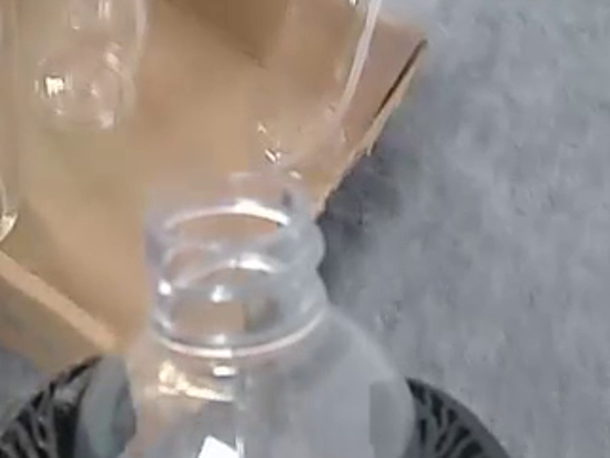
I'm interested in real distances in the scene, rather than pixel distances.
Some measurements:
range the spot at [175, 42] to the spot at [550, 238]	19.4 cm
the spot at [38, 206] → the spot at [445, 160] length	18.6 cm
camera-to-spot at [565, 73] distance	45.0 cm
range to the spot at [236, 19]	38.6 cm
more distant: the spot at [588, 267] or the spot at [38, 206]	The spot at [588, 267]
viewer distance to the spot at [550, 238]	39.7 cm
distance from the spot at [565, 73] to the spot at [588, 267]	11.3 cm
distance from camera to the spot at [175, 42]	39.1 cm
